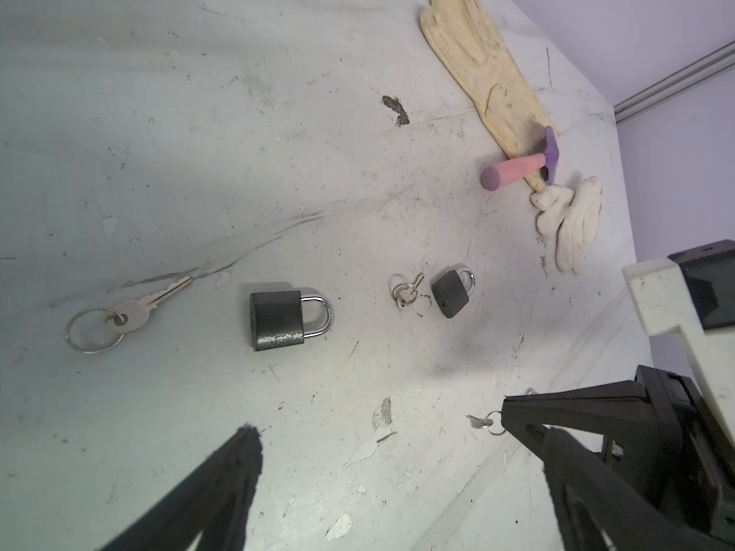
1. For someone standing behind the camera and facing the same way, is the square black metal padlock @ (449, 291) to their left or right of the larger padlock @ (274, 308)?
right
2. Considering only the larger padlock @ (274, 308) and the square black metal padlock @ (449, 291), is the larger padlock @ (274, 308) in the background or the foreground?
the foreground
3. Would it be a mistake to describe the square black metal padlock @ (449, 291) as being to the left of the larger padlock @ (274, 308) in this photo?
yes
4. Which direction should the larger padlock @ (274, 308) be pushed, away from the camera or toward the camera, so it ends up the same distance from the lens as the square black metal padlock @ (449, 291)?
away from the camera
